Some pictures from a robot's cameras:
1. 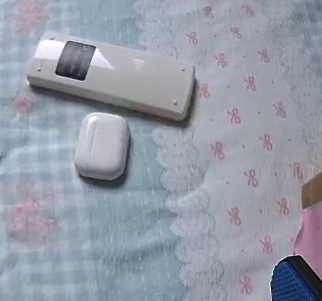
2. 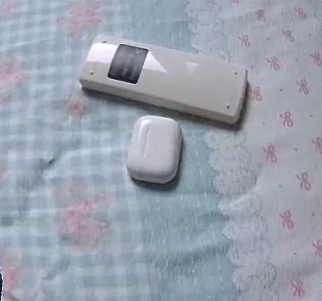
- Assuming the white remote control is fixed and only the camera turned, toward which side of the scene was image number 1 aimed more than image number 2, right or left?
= right
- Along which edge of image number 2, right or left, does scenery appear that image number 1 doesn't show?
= left
